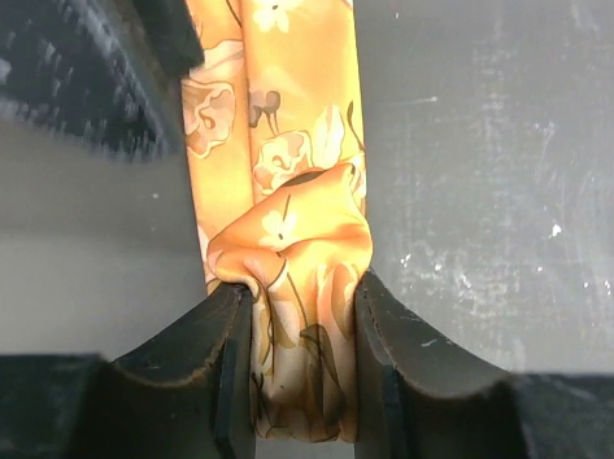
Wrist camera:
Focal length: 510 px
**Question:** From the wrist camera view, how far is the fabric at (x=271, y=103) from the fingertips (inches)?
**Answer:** 1.9 in

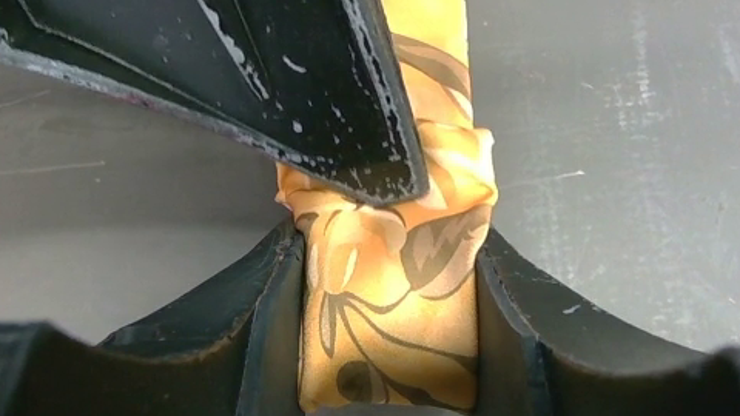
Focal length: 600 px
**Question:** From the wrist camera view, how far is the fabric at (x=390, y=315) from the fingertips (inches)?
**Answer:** 1.5 in

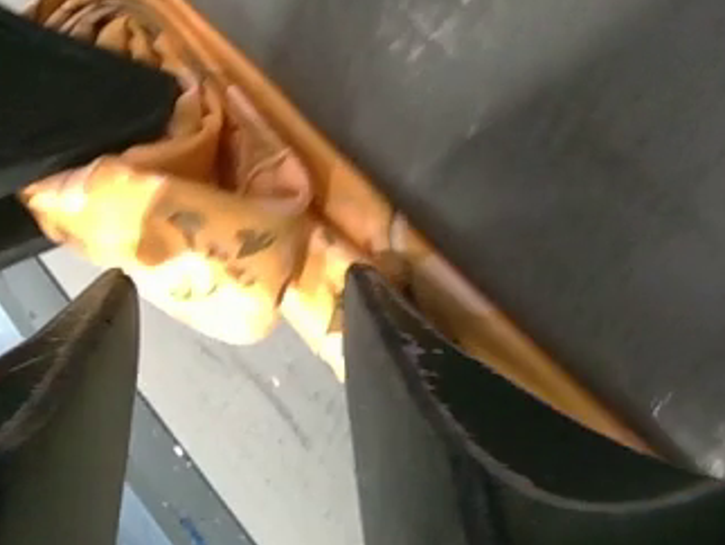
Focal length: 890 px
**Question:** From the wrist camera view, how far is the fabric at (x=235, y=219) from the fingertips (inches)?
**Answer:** 0.6 in

